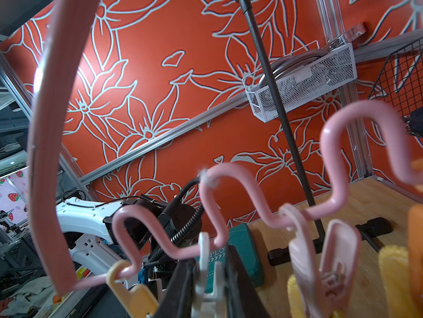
I need to move sideways to line up with the white plastic clothespin seen at (204, 264), and the move is 3 mm left.
